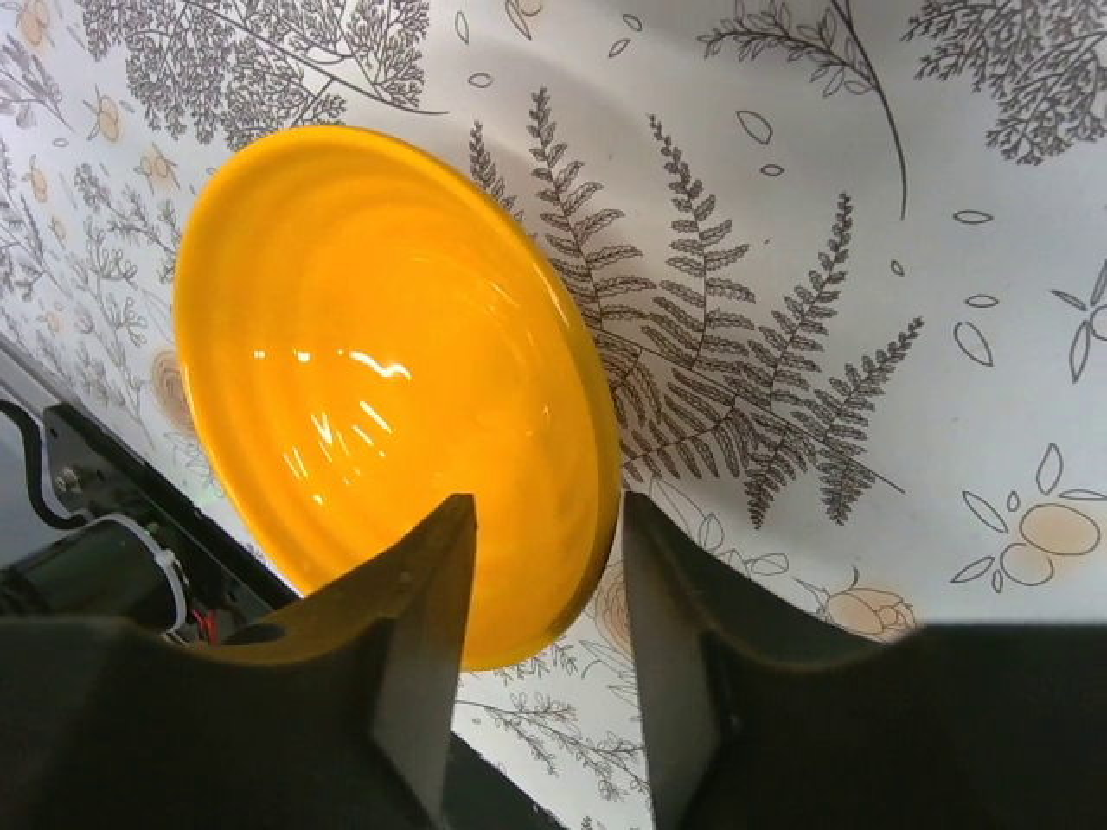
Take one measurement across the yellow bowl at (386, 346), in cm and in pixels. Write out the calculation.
Actual size ≈ 12.0 cm
Edge pixels: (257, 141), (539, 649)
Size in pixels = √((539 − 257)² + (649 − 141)²) = 581 px
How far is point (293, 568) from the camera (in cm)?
18.9
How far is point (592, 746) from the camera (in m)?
0.226
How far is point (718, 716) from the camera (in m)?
0.061
